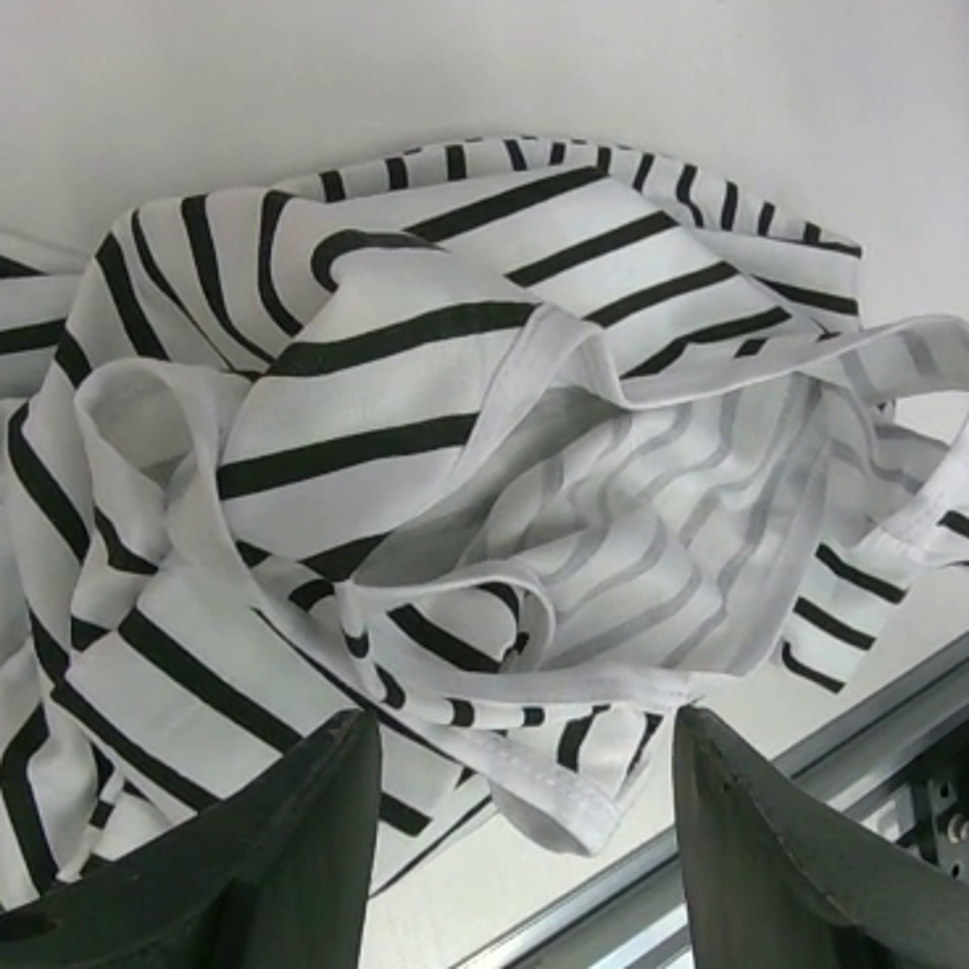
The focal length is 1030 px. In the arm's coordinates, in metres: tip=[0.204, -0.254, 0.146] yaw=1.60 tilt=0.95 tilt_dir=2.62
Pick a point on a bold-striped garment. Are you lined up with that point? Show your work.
Bold-striped garment: at (483, 441)
Going straight down, the gripper lands at: (371, 683)
Error right in the picture ≈ 0.018 m
Error up in the picture ≈ 0.043 m
Picture right, in the arm's axes = (cos(yaw), sin(yaw)) = (cos(1.60), sin(1.60)) = (-0.029, 1.000)
Picture up, in the arm's axes = (-sin(yaw), cos(yaw)) = (-1.000, -0.029)
Move = error right · picture right + error up · picture up = 0.018 · (-0.029, 1.000) + 0.043 · (-1.000, -0.029) = (-0.044, 0.017) m
Target = tip + move = (0.204, -0.254) + (-0.044, 0.017) = (0.160, -0.237) m
Distance to move = √((-0.044)² + 0.017²) = 0.047 m
Lined up (within 0.02 m)? 0.047 ≥ 0.02, so no
